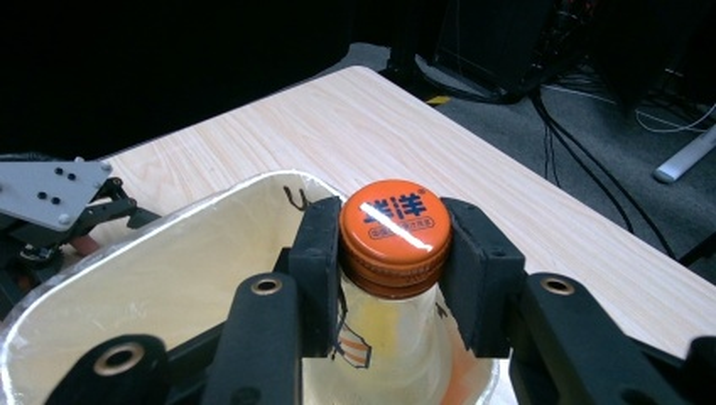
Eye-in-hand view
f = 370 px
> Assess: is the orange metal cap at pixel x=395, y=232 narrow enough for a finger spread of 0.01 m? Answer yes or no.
no
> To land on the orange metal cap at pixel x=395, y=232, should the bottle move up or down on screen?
up
